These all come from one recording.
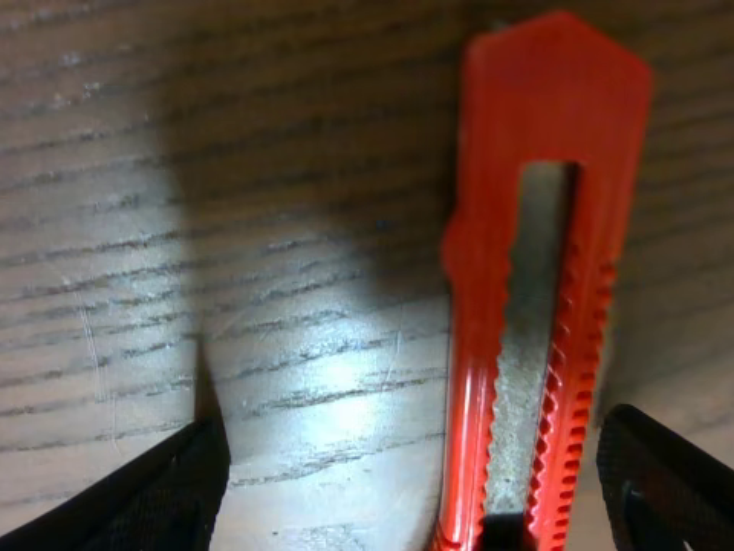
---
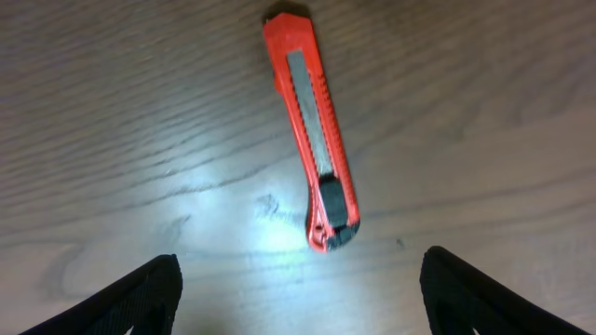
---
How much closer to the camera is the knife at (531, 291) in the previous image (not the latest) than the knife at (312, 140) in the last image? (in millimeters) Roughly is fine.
88 mm
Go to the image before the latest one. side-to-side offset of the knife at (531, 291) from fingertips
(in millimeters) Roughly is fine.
right: 23 mm
